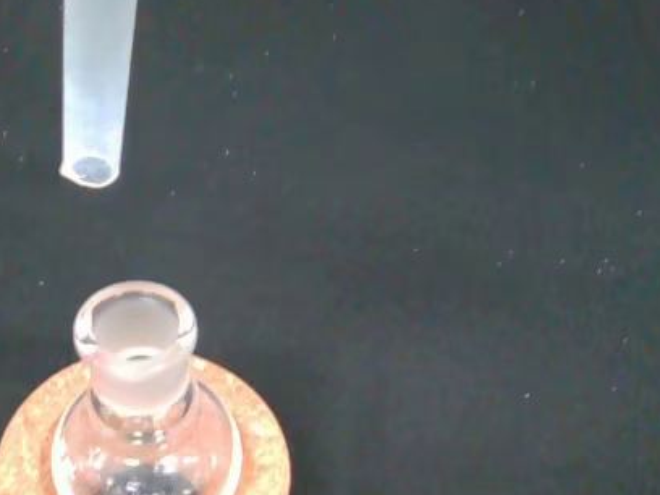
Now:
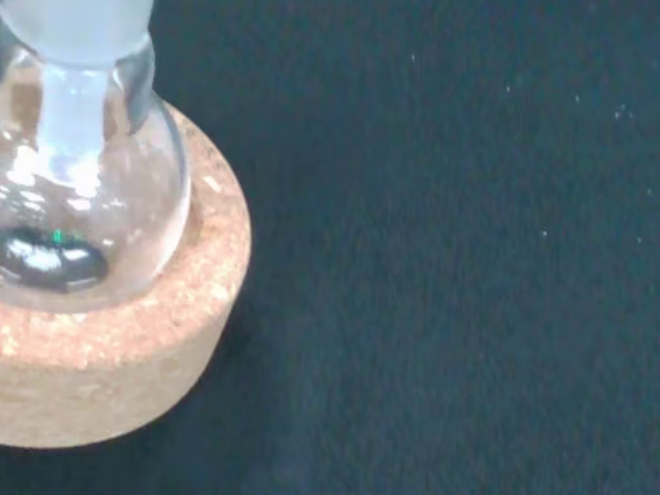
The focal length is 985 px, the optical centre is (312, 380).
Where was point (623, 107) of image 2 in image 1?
[605, 262]
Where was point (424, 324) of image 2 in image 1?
[432, 493]
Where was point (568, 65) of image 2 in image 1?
[556, 230]
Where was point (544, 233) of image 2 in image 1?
[526, 395]
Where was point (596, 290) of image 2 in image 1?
[574, 442]
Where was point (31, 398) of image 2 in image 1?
out of view
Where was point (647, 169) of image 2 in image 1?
[624, 320]
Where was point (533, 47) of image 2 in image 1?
[525, 218]
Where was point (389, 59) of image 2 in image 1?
[402, 254]
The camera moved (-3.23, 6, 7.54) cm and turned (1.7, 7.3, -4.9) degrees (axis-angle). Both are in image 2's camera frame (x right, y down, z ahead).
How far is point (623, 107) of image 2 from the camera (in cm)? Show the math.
In image 1: (605, 262)
Lens distortion: small
Without the rotation = (605, 262) rotated by (-1.7, -7.3, 4.9) degrees = (480, 314)
Parallax in y = 314 − 107 = 207 px
Pixels from centre = 314 − 380 = -66 px
Depth = (focal length × move down − pixels from centre × move ahead) ÷ parallax = (985 × 6 − (-66) × 7.54) ÷ 207 = (5910 − (-497.64)) ÷ 207 = 6407.64 ÷ 207 = 31.0 cm
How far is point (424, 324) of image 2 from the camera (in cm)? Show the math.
In image 1: (432, 493)
Lens distortion: small
Without the rotation = (432, 493) rotated by (-1.7, -7.3, 4.9) degrees = (295, 526)
Parallax in y = 526 − 324 = 202 px
Pixels from centre = 526 − 380 = 146 px
Depth = (focal length × move down − pixels from centre × move ahead) ÷ parallax = (985 × 6 − 146 × 7.54) ÷ 202 = (5910 − 1100.84) ÷ 202 = 4809.16 ÷ 202 = 23.8 cm
